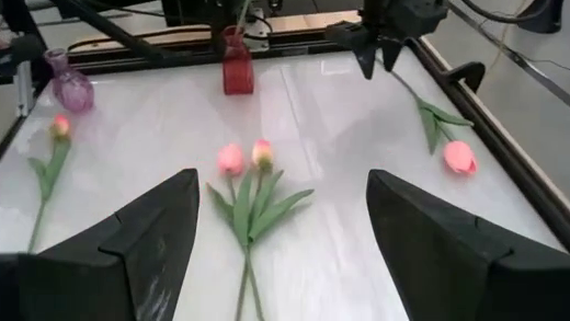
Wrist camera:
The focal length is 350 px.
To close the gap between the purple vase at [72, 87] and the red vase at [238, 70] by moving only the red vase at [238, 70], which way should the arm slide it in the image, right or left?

left

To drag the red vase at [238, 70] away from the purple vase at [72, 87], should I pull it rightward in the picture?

yes

